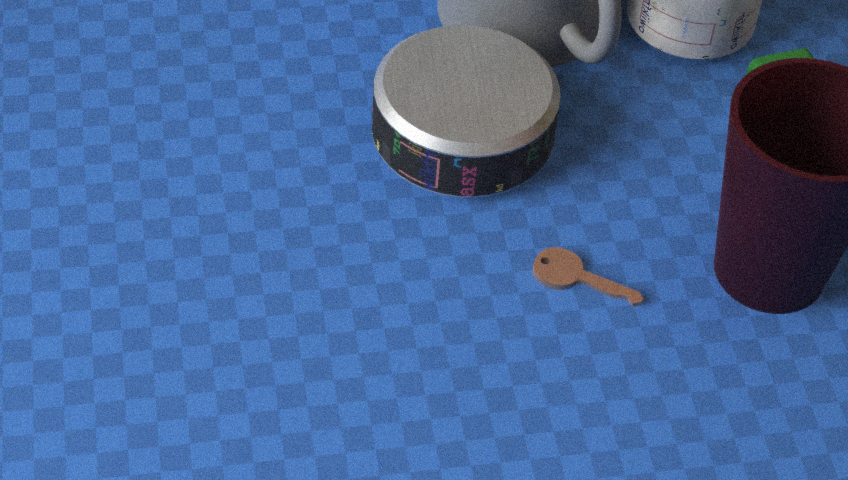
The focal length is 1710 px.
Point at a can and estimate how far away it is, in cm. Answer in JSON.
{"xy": [465, 111], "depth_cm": 76.0}
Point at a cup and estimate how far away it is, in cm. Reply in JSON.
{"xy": [776, 202], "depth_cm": 67.8}
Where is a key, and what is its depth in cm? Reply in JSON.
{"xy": [572, 273], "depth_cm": 74.2}
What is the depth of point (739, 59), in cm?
84.4
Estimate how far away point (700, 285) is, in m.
0.75
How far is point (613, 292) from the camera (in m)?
0.74
